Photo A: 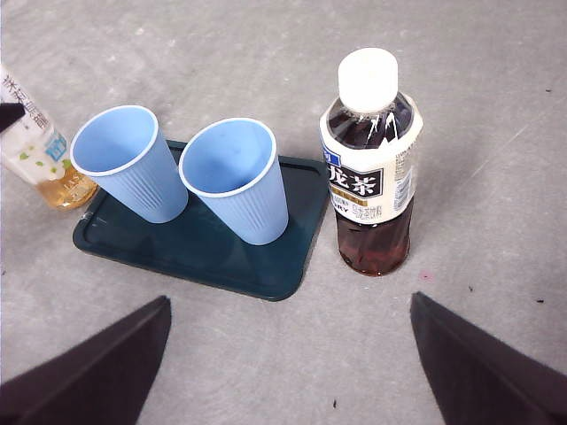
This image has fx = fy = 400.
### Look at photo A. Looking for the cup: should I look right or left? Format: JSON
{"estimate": "left"}

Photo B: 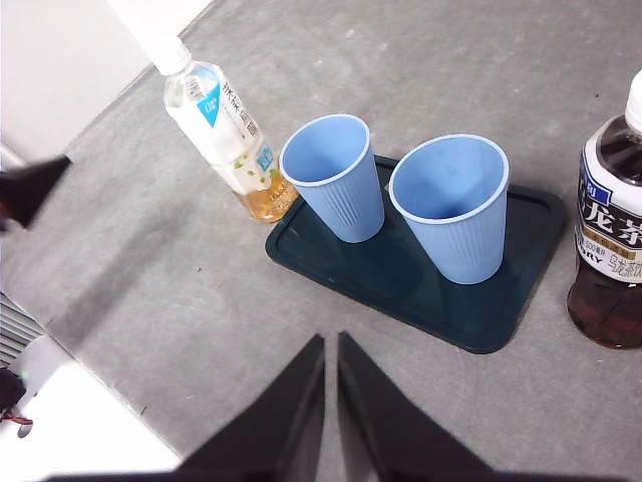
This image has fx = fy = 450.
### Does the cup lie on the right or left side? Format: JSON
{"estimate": "right"}

